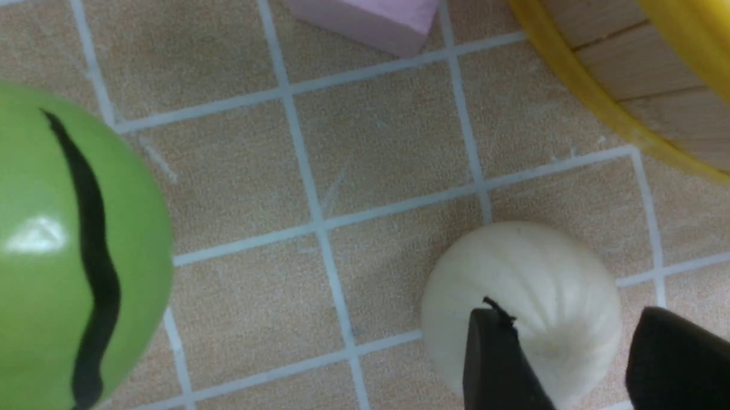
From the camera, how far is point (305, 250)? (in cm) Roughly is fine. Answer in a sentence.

Along the camera's viewing axis, point (305, 250) is 16cm out.

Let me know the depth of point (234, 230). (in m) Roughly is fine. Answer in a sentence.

The depth of point (234, 230) is 0.15m.

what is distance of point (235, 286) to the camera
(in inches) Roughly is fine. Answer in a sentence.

Looking through the camera, point (235, 286) is about 6in away.

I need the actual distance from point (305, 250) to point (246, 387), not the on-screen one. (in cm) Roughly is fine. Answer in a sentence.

A string stretched from point (305, 250) to point (246, 387) would measure 4cm.

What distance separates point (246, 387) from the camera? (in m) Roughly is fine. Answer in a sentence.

From the lens, point (246, 387) is about 0.16m away.

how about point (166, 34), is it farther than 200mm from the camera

nope

